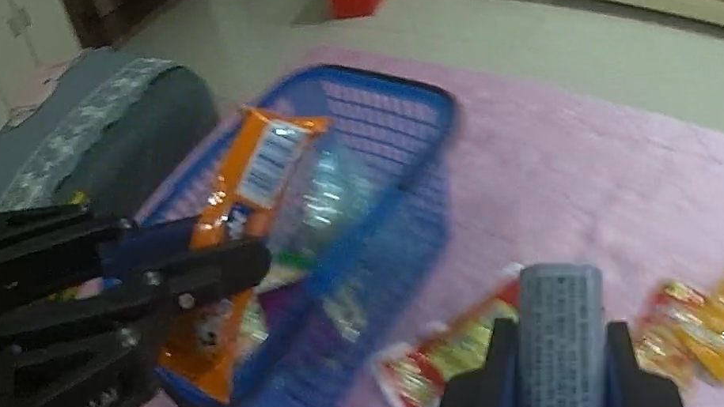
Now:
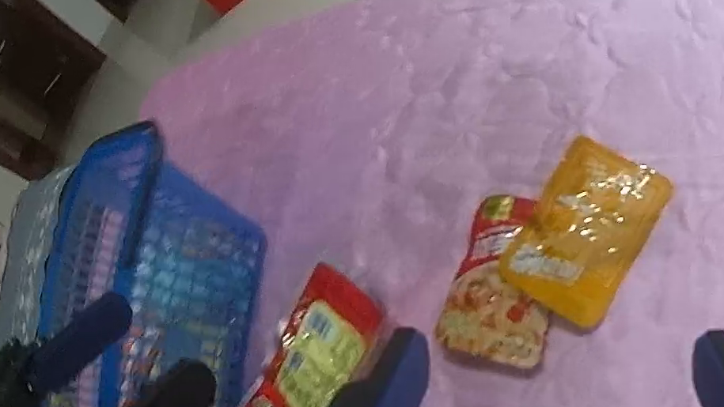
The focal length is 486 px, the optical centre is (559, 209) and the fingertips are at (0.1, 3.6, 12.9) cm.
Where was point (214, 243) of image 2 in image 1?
[407, 217]
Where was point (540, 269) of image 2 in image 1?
[703, 338]
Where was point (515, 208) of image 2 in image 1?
[691, 294]
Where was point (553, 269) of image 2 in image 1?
[710, 340]
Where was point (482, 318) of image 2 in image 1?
[652, 356]
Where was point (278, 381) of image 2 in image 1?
[434, 352]
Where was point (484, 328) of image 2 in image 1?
[653, 364]
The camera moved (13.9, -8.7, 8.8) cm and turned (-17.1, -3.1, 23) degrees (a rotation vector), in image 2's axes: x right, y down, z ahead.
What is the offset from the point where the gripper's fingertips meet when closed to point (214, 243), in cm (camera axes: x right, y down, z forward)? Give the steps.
Same point in image 1: (407, 217)
Lens distortion: too large to triangulate
Depth by eye ≈ 26.3 cm
Right of the camera ≈ -22.9 cm
Down from the camera ≈ 2.2 cm
From the fingertips = (right, down, depth) - fingertips = (-22.9, 2.2, 26.3) - (0.1, 3.6, 12.9) = (-23.0, -1.4, 13.4) cm
Between the fingers? no
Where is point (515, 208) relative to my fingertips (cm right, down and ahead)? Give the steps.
Same point in image 1: (691, 294)
Lens distortion: small
Corrected for the turn = (691, 294) rotated by (17.1, 3.1, -23) degrees = (715, 86)
Disparity in x = 715 - 515 = 200 px
Pixels from centre = 715 - 559 = 156 px
Depth = (focal length · move right - pixels from centre · move ahead) / disparity = (486 · 13.9 - 156 · 8.8) / 200 = (6755.4 - 1372.8) / 200 = 5382.6 / 200 = 26.9 cm
Right of the camera = (x - centre x) · depth / focal length = (515 - 559) · 26.9 / 486 = -2.4 cm
Down from the camera = (y - centre y) · depth / focal length = (208 - 209) · 26.9 / 486 = -0.1 cm
From the fingertips = (right, down, depth) - fingertips = (-2.4, -0.1, 26.9) - (0.1, 3.6, 12.9) = (-2.5, -3.7, 14.0) cm
Between the fingers? no
